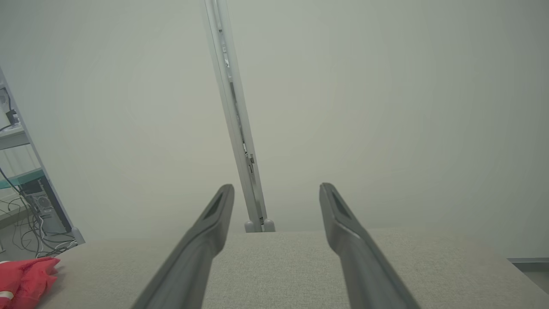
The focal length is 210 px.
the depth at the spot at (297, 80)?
23.7 inches
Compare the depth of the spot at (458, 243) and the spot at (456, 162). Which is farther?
The spot at (456, 162)
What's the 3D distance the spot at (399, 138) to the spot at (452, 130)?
5.2 inches
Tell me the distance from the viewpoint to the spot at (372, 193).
25.8 inches
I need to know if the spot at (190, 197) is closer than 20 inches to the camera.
No
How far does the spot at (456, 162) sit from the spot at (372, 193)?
9.4 inches
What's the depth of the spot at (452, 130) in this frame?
21.8 inches
